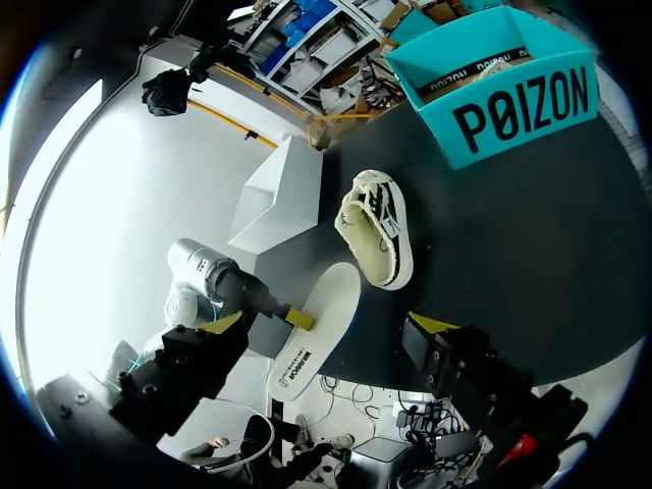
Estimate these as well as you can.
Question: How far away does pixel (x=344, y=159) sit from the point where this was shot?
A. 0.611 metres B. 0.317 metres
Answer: A.

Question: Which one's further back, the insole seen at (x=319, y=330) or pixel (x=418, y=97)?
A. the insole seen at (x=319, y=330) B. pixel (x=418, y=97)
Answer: B.

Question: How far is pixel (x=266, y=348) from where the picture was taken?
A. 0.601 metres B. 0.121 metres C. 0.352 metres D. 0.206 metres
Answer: A.

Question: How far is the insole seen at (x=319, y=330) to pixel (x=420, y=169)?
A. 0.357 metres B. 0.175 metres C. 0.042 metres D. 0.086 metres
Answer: A.

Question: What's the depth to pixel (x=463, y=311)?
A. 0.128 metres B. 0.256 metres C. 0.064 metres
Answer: B.

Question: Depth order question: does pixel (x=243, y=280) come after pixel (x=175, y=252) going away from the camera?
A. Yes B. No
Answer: B.

